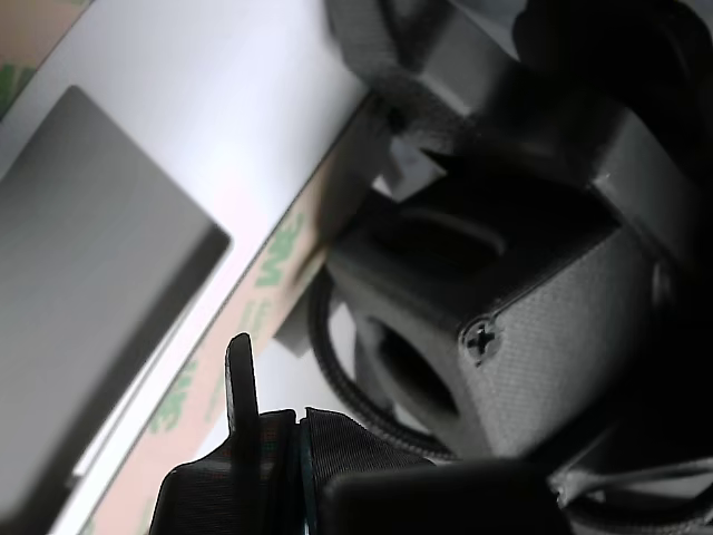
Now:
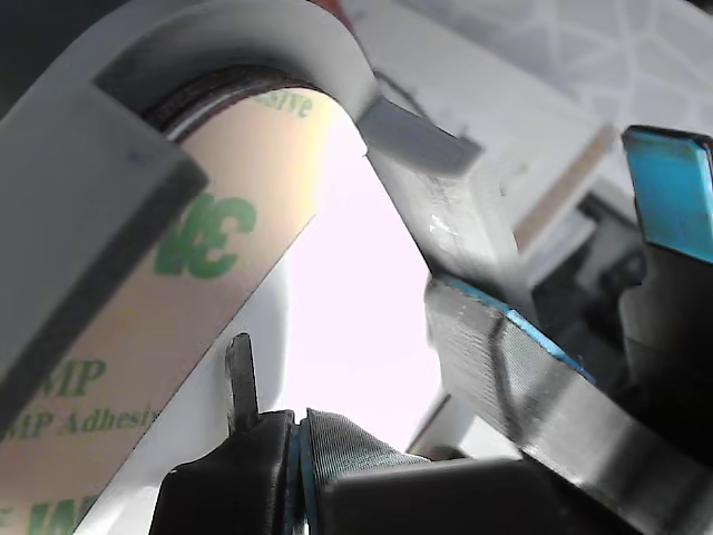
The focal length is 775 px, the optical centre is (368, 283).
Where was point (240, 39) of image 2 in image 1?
out of view
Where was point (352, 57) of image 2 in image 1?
out of view
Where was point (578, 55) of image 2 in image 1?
out of view
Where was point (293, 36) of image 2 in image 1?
out of view
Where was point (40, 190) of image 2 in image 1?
out of view
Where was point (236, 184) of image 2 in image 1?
out of view
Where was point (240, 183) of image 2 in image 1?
out of view
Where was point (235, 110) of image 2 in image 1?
out of view
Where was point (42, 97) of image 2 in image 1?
out of view
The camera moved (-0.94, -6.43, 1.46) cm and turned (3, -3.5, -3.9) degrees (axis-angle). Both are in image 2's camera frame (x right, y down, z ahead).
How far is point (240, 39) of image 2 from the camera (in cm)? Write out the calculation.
In image 1: out of view, so can't triangulate
Estimated depth ≈ 9.3 cm
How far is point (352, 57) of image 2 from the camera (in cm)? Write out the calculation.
In image 1: out of view, so can't triangulate
Estimated depth ≈ 10.9 cm
